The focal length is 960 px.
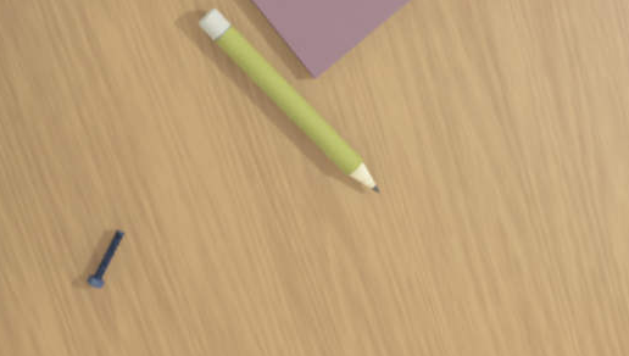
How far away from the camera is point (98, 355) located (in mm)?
412

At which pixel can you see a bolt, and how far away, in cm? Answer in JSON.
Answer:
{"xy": [105, 261], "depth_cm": 40.2}

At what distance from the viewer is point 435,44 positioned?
0.417 metres

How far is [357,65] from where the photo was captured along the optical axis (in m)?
0.412

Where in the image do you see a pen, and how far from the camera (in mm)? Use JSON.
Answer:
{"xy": [285, 96], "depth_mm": 400}

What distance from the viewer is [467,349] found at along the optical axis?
0.439m

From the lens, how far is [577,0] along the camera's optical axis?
424 millimetres

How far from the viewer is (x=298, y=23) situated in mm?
400

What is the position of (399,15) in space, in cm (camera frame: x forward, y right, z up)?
(41.2, 3.6, 6.9)

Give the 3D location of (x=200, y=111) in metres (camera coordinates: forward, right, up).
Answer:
(0.404, -0.048, 0.028)

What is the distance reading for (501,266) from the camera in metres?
0.436

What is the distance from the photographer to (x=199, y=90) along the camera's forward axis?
1.322ft
